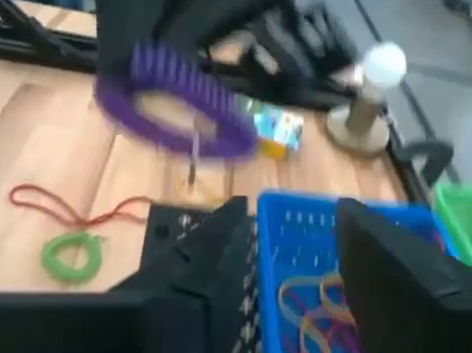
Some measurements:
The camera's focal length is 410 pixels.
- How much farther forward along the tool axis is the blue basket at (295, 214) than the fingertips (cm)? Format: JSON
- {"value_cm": 10.7}
